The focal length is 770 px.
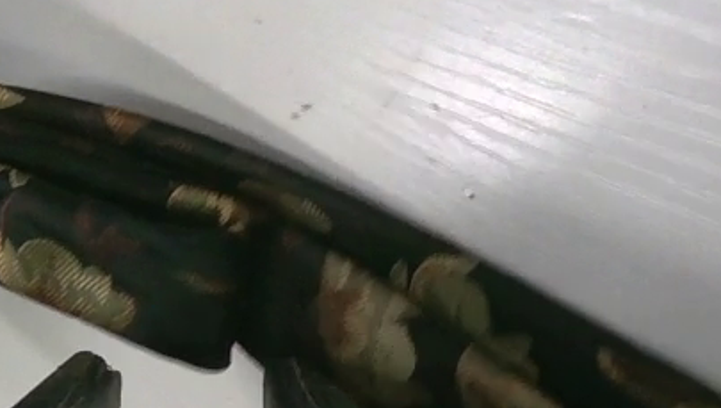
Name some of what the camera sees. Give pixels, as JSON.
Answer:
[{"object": "tie", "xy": [380, 312]}]

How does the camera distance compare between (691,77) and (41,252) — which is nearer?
(691,77)

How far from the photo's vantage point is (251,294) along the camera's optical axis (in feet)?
0.476

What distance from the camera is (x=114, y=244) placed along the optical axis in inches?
5.42

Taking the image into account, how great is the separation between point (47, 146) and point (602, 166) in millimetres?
98

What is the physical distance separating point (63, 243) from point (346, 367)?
2.29 inches

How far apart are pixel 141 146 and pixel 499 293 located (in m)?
0.072

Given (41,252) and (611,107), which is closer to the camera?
(611,107)

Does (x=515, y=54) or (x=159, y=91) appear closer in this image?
(x=515, y=54)

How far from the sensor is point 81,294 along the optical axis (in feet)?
0.467

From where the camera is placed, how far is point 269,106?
0.151m

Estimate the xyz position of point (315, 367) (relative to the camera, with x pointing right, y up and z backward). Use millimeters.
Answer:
(-8, -30, -142)

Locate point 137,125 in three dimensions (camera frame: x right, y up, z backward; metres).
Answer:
(-0.045, 0.016, -0.150)

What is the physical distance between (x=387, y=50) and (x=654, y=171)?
0.148 ft

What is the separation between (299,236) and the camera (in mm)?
140

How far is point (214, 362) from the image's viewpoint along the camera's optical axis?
0.145m

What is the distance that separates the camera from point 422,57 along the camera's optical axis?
5.17 inches

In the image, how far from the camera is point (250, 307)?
5.77 inches
